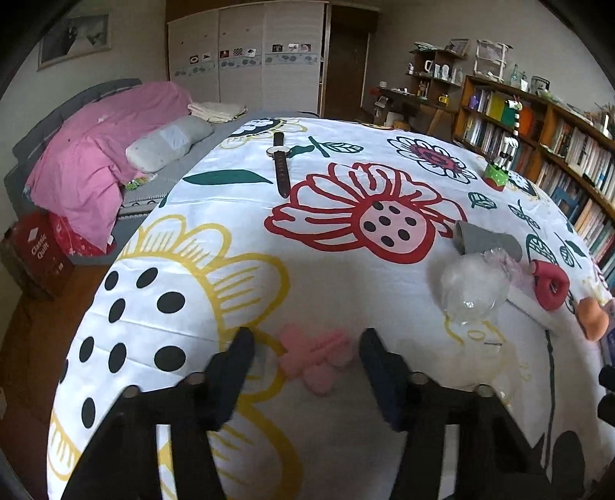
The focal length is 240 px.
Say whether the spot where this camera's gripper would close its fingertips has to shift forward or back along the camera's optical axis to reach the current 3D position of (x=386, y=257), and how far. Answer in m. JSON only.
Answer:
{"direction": "forward", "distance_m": 0.038}

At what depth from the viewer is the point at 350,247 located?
17.4 centimetres

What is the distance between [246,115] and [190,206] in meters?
2.155

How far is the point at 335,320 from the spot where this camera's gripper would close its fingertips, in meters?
0.017

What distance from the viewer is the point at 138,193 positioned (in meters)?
0.865

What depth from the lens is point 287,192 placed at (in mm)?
214

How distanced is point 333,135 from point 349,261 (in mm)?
273

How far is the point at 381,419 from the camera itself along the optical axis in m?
0.098

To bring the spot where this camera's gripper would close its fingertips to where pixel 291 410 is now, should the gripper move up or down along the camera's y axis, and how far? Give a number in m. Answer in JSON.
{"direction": "down", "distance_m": 0.033}

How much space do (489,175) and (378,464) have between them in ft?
1.368

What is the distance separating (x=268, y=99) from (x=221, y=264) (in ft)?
11.475

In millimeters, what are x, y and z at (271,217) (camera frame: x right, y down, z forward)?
(-32, -45, 192)

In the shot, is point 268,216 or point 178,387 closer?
point 178,387

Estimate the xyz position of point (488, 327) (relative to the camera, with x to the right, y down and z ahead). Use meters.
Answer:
(0.129, 0.040, 0.132)

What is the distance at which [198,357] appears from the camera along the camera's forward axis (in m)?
0.115

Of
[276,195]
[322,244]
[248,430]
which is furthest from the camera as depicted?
[276,195]

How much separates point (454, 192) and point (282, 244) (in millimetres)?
230

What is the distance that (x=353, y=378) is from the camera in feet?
0.370

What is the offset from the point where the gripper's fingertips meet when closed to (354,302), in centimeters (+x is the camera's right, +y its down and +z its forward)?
(2.8, -1.6, 1.2)

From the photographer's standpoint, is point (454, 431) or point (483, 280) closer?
point (454, 431)

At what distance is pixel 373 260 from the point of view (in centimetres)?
16.6

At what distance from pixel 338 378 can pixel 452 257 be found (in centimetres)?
13.8

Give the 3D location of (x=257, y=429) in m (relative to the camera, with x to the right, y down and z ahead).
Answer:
(-0.025, 0.075, 0.093)

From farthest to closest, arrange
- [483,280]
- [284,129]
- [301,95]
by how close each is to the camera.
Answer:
[301,95]
[284,129]
[483,280]

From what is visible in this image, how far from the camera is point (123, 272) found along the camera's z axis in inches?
5.83

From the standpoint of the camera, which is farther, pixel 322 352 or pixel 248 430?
pixel 322 352

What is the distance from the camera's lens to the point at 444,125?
1346mm
